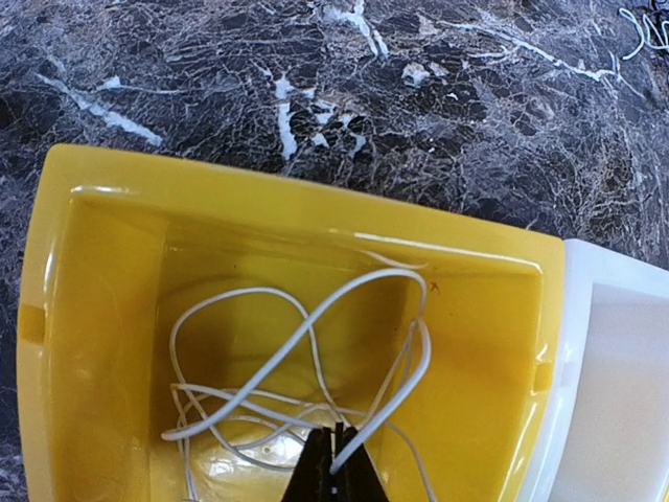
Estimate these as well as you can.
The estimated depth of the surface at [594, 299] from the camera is 8.0 centimetres.
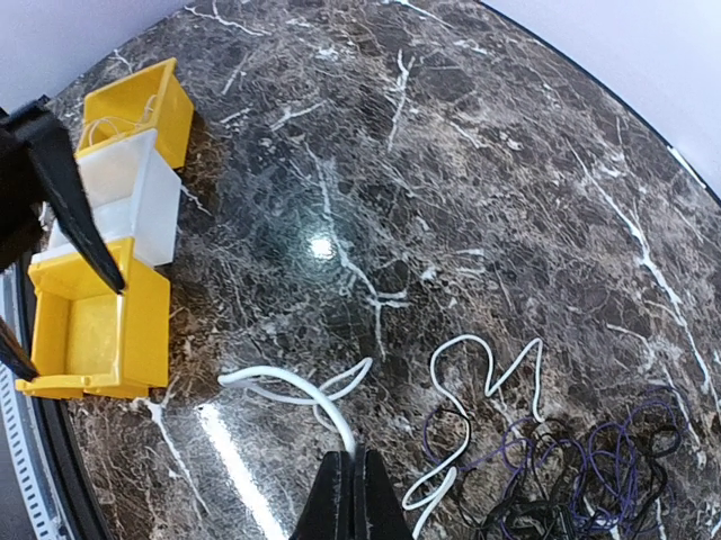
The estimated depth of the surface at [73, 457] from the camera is 29.0 centimetres.
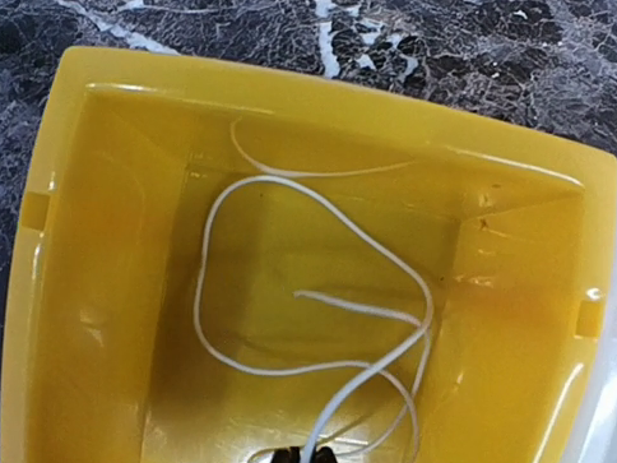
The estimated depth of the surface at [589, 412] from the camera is 7.3 centimetres.
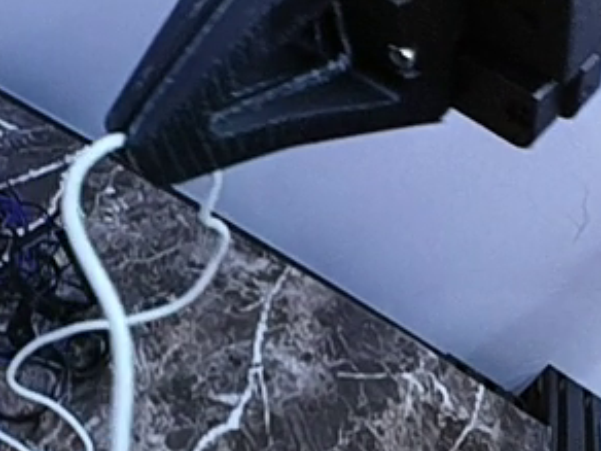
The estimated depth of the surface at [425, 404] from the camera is 45.8 centimetres.
